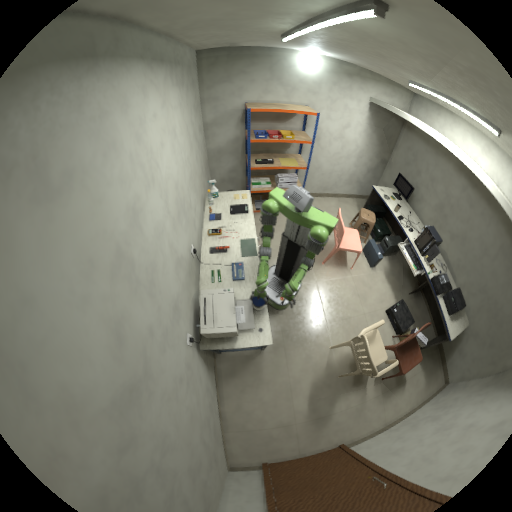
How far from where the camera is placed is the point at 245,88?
1.768 m

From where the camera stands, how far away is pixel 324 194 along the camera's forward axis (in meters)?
3.503

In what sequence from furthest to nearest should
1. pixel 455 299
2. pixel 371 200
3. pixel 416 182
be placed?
pixel 371 200 → pixel 416 182 → pixel 455 299

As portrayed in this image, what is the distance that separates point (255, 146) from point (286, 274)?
78.17 inches

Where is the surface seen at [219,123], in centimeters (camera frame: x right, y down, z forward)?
(-51.7, -187.8, 216.9)

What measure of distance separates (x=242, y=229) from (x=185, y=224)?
732 millimetres

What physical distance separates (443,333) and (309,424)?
244.9 centimetres

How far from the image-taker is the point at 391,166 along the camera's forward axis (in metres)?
2.742

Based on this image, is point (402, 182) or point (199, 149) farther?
point (402, 182)

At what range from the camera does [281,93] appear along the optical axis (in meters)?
1.858

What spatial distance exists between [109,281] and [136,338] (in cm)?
24.6

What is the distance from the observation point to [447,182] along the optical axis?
1574mm

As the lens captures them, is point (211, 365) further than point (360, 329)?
No

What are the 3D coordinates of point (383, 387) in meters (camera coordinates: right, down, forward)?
(1.666, 1.718, 1.622)

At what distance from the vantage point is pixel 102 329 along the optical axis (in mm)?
380

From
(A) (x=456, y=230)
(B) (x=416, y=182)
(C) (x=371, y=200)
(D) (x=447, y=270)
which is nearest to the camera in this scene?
(A) (x=456, y=230)

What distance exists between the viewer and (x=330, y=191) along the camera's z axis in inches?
135.92

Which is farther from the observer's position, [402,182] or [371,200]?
[371,200]

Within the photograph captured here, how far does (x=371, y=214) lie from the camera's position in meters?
2.656

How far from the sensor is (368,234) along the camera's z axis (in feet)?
9.023

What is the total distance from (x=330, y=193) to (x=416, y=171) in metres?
1.825

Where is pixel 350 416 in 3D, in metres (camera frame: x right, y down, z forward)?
(1.139, 1.934, 1.468)

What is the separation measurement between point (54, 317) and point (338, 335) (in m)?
2.535
